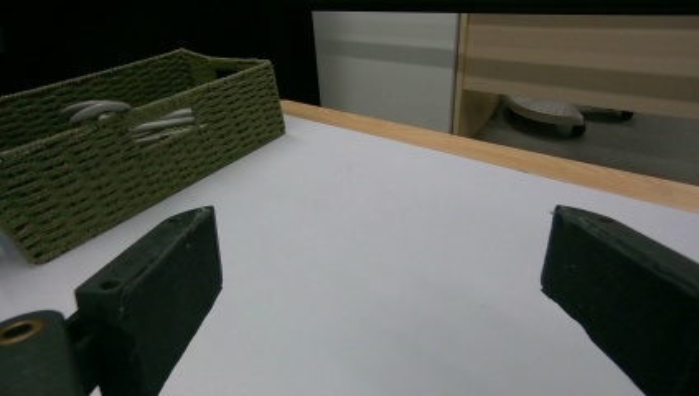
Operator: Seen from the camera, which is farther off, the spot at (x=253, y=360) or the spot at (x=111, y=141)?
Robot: The spot at (x=111, y=141)
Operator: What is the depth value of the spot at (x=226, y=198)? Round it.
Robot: Approx. 0.46 m
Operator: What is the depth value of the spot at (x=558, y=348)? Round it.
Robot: Approx. 0.26 m
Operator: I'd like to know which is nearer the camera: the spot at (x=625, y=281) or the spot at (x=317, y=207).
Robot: The spot at (x=625, y=281)
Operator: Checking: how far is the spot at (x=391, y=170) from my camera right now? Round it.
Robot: Approx. 0.48 m
